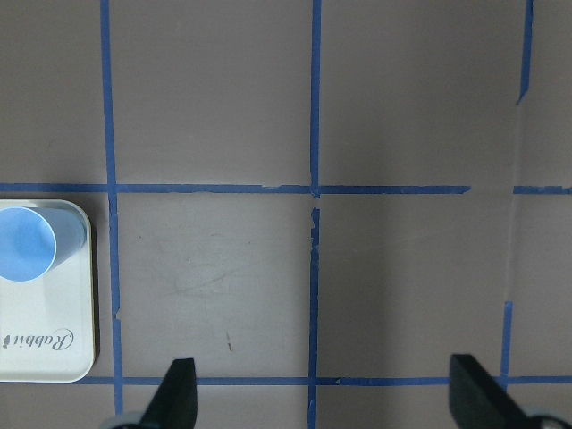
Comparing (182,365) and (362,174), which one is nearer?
(182,365)

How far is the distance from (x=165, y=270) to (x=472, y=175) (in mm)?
387

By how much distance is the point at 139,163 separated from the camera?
0.491 meters

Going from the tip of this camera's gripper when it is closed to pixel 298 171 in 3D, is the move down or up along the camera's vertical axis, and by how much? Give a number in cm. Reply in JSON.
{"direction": "up", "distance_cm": 11.1}

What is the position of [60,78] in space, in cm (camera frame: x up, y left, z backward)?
(16.0, 26.4, -47.9)

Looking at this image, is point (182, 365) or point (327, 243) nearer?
point (182, 365)

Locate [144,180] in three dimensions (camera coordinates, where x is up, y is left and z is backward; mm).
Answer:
(42, 171, -493)

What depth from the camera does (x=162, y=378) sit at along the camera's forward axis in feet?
1.701

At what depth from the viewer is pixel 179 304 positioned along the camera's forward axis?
509 millimetres

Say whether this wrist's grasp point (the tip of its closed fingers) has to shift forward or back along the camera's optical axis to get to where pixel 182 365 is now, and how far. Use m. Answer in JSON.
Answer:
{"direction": "back", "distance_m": 0.021}

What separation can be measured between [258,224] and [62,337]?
0.918 ft

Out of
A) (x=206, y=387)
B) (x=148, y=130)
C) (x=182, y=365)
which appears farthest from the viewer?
(x=206, y=387)

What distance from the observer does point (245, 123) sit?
487 millimetres

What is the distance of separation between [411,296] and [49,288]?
1.450ft

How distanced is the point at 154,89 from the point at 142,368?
0.340 metres

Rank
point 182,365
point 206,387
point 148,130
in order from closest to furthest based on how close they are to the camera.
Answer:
1. point 182,365
2. point 148,130
3. point 206,387

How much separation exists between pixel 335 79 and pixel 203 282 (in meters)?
0.289

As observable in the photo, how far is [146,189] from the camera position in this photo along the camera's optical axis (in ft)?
1.621

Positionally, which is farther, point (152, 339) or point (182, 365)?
point (152, 339)

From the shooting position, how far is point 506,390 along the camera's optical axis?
0.525m

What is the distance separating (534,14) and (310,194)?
33.2cm

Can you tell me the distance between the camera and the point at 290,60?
480mm

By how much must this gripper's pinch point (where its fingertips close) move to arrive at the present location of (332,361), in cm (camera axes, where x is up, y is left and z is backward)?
(-12.4, -4.2, -35.8)

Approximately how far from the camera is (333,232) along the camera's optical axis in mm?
501

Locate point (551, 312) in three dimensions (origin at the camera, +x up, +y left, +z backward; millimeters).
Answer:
(-120, -328, -514)

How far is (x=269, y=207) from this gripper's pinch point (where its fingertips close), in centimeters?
34.6

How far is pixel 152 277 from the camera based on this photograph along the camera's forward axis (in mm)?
505
